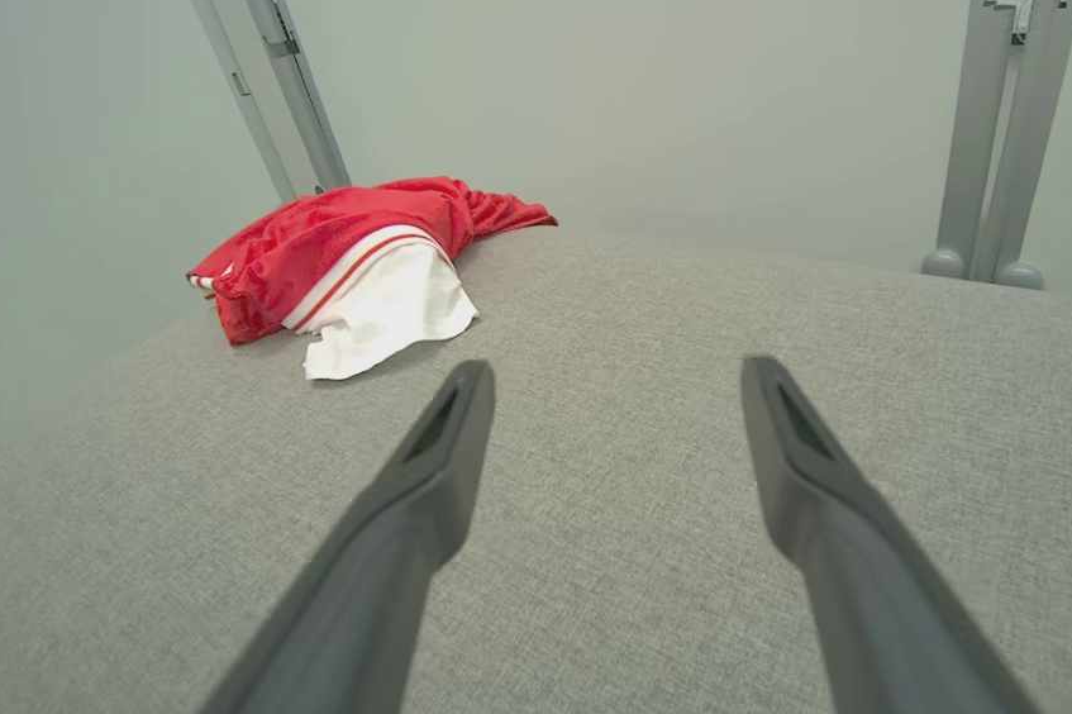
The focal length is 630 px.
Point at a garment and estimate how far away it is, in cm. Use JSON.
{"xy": [343, 260], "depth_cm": 40.2}
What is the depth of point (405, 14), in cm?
88.0
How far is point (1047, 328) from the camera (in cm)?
31.0
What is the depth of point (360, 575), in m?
0.068
